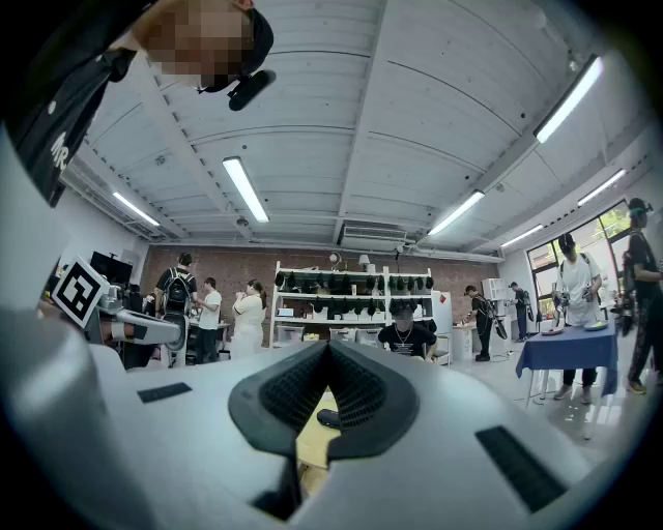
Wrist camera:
- So is pixel x=263, y=174 further from the camera than 5 metres, would you say? (yes/no)
= no
- What's the camera depth reading for pixel x=375, y=163 (metres)?
= 1.83
- What is the distance between the camera and pixel x=230, y=211 (metres)?
= 2.69
- please estimate depth for pixel x=318, y=327
Measure in metres.
= 2.97
- Find the distance between pixel x=428, y=204 and the camera. Measure in metres.
= 2.51
- Is pixel x=275, y=296 further away from the camera than pixel x=364, y=271? (yes/no)
= no
- Please compute the straight-line distance between pixel x=263, y=174 and pixel x=230, y=211. Measure in metres.
= 1.23
